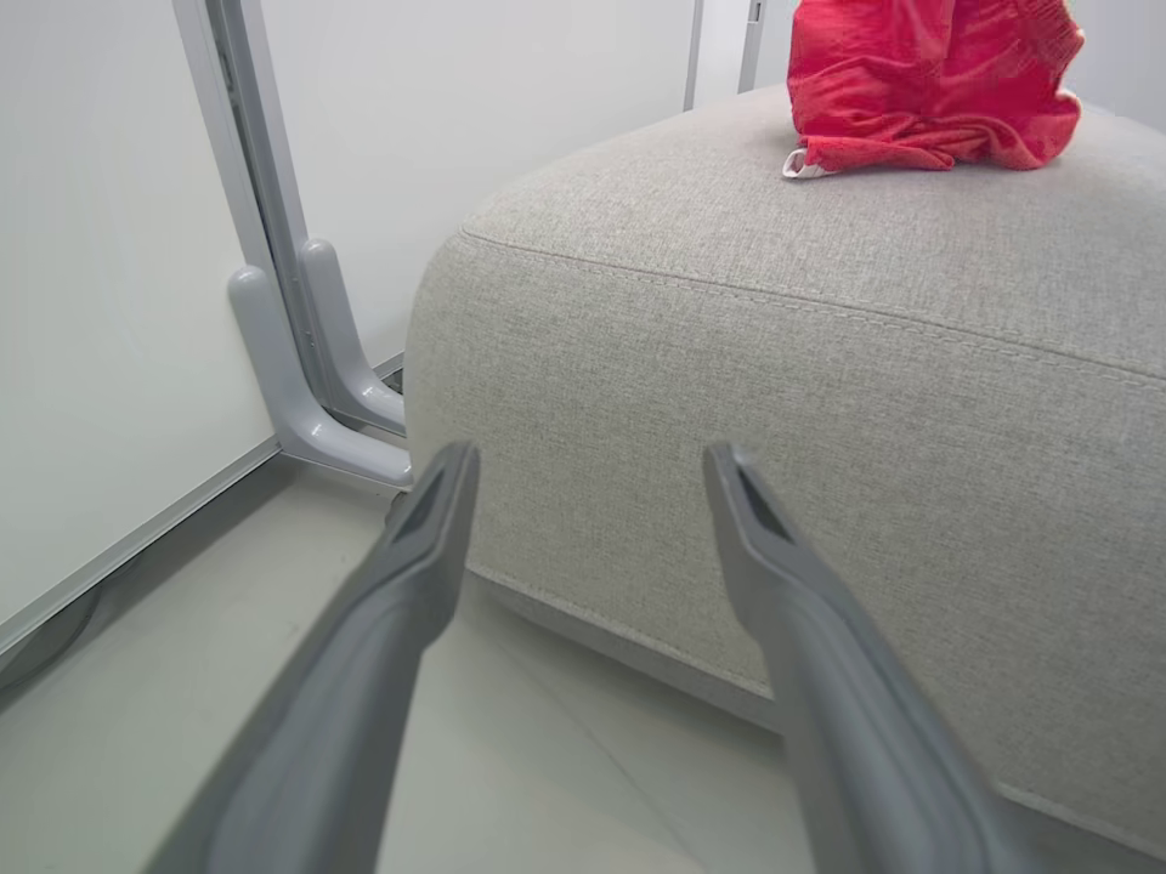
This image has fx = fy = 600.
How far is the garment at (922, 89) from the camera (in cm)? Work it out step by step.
True size ≈ 13.6 cm
Opposite edges: (788, 89), (1060, 89)
Size in pixels = 1060 - 788 = 272 px
Distance = focal length · true size / size in pixels = 600 · 13.6 / 272 = 30.0 cm
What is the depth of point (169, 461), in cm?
48.3
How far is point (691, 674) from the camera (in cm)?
36.6
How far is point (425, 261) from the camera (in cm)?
71.6
